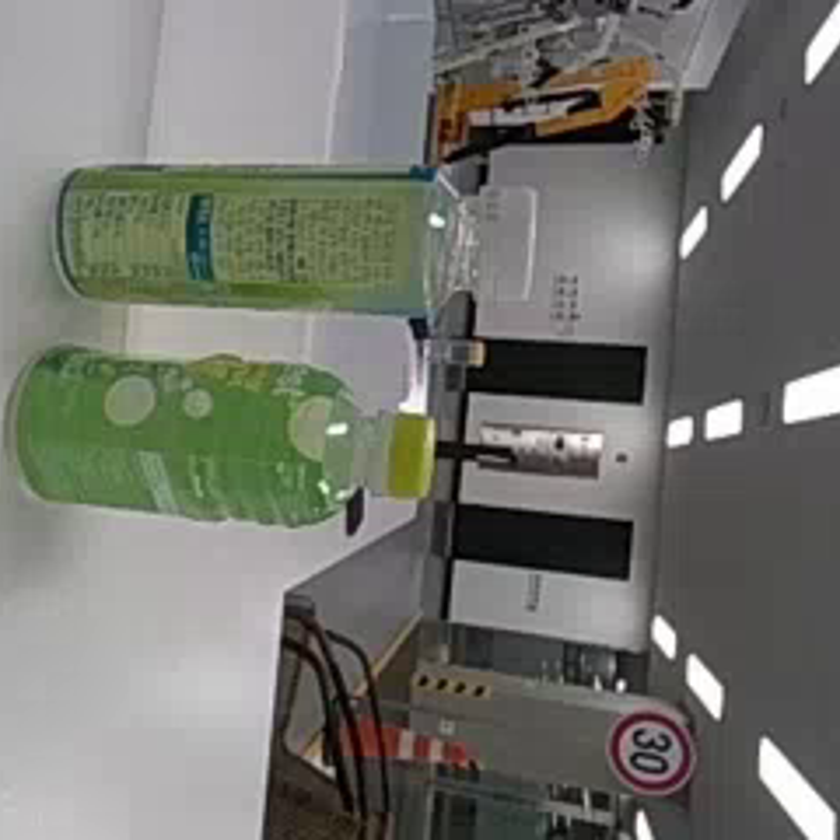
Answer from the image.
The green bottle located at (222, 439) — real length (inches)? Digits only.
5.7

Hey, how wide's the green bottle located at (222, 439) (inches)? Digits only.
2.1

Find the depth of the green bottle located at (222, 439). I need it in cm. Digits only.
23.7

